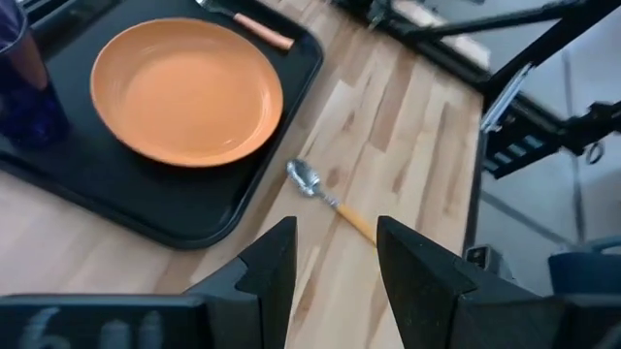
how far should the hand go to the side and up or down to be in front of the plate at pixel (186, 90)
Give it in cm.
left 20.1 centimetres; up 1.7 centimetres

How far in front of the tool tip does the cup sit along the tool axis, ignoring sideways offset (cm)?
23.9 centimetres

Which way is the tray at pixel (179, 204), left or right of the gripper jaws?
left

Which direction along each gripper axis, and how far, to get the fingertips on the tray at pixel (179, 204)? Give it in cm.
left 18.3 centimetres; down 11.6 centimetres; forward 27.1 centimetres

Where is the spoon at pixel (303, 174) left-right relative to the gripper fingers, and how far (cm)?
left 2.6 centimetres

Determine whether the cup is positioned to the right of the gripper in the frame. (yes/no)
no

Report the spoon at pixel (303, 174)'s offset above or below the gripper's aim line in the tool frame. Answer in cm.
down 10.7 centimetres

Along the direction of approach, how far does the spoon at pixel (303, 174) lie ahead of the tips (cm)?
35.9 centimetres

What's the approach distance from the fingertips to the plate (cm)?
38.9 centimetres

